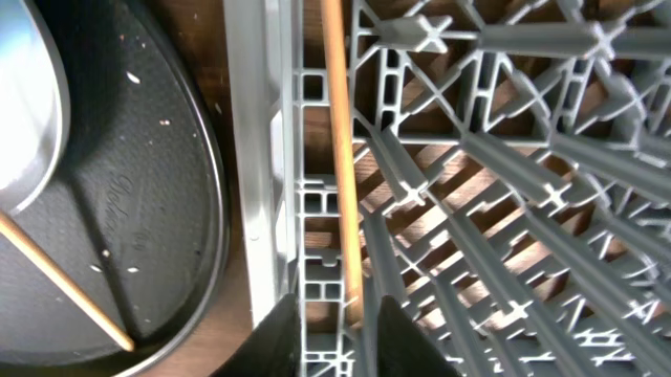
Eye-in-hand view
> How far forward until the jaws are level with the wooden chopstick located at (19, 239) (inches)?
Close to 3.8 inches.
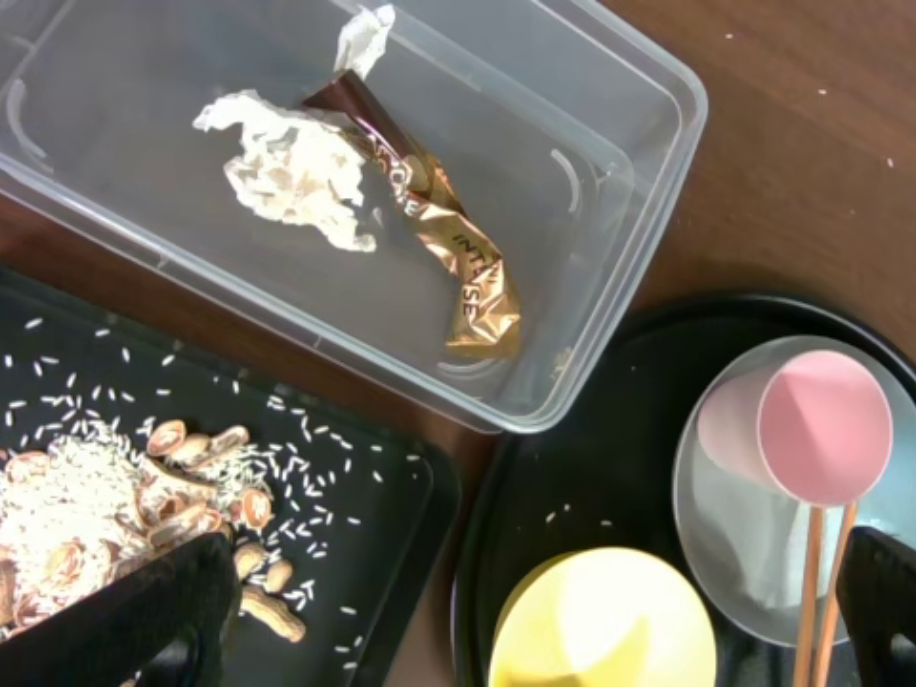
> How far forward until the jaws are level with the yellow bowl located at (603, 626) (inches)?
Close to 6.8 inches.
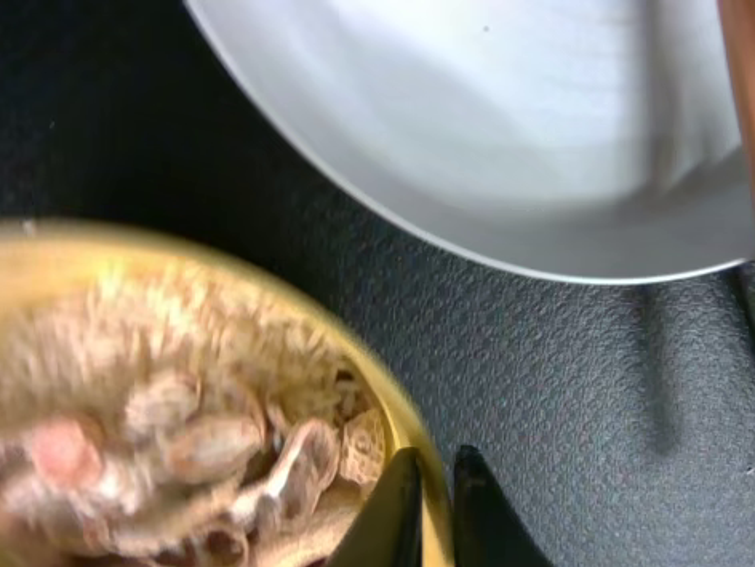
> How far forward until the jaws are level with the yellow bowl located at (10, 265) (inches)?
Close to 1.0 inches.
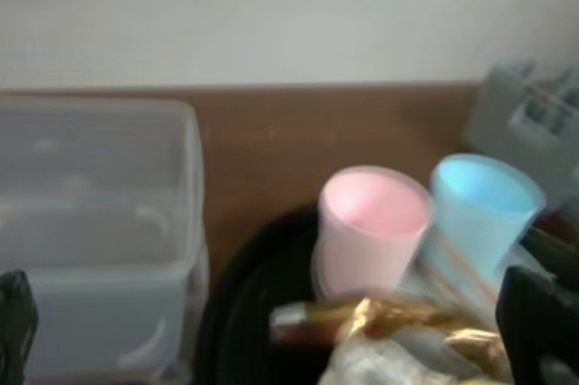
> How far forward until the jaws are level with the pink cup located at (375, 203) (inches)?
Close to 9.3 inches.
